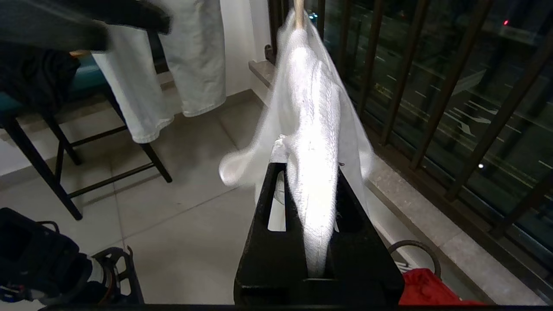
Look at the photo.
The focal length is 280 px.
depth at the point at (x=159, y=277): 915 mm.
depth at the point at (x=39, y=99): 853 mm.
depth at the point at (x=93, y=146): 1434 mm.
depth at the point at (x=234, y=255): 958 mm.
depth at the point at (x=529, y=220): 580 mm.
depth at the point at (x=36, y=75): 839 mm.
